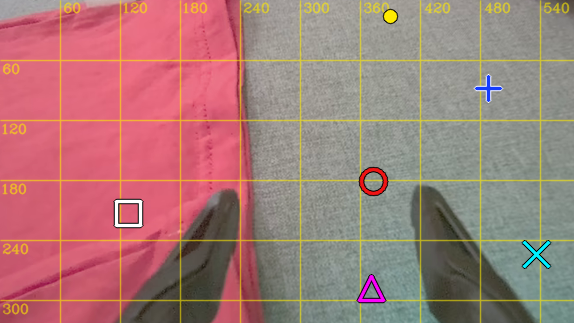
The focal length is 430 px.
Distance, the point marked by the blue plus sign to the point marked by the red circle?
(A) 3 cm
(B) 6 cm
B
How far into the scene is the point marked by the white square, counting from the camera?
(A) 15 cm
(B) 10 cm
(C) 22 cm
A
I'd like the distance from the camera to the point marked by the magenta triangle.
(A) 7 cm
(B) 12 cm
B
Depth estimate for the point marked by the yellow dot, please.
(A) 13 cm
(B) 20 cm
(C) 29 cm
B
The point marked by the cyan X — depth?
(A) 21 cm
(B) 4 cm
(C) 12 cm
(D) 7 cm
C
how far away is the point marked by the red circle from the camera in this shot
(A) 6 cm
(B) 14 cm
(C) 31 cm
B
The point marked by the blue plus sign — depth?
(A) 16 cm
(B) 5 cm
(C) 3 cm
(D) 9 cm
A
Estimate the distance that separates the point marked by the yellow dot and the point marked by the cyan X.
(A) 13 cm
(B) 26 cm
A
